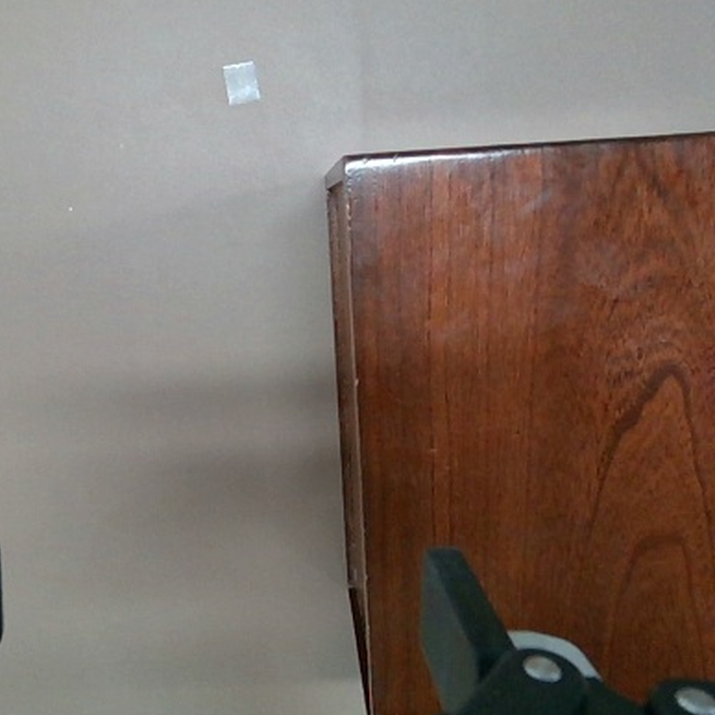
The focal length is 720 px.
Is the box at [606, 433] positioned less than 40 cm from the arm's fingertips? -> Yes.
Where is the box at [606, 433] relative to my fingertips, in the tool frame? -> Right: 18.4 cm, down: 2.5 cm and forward: 19.1 cm.
